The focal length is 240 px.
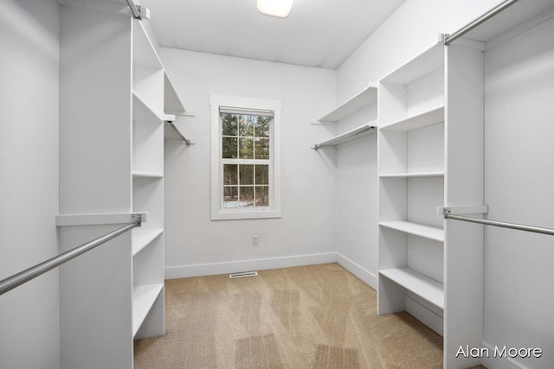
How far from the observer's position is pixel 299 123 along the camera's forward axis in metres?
3.26

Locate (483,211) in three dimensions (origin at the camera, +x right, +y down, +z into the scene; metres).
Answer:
(1.31, 0.17, 1.50)

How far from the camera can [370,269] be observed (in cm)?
263

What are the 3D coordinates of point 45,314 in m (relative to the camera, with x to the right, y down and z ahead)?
(-1.02, 0.58, 1.05)

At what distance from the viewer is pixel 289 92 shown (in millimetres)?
3230

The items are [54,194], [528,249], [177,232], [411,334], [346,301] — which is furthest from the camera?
[177,232]

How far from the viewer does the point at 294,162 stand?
324 cm

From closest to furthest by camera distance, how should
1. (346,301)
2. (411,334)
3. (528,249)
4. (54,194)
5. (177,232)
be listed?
(54,194), (528,249), (411,334), (346,301), (177,232)

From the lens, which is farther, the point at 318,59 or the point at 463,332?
the point at 318,59

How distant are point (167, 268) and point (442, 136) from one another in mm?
3083

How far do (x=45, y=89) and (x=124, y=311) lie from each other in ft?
3.61

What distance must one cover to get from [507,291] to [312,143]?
2408mm

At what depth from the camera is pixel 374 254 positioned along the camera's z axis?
101 inches

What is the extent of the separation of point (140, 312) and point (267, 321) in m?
0.99

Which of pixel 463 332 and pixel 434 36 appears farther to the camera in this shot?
pixel 434 36

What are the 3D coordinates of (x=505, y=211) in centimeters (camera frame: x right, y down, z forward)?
(136, 16, 141)

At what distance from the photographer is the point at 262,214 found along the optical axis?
314 centimetres

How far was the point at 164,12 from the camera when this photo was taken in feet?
7.45

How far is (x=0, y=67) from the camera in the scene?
847mm

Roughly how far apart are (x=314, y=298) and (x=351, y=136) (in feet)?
5.74

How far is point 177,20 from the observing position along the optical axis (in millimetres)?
2371

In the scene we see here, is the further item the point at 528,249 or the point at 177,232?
the point at 177,232

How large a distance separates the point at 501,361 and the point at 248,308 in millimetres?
1780
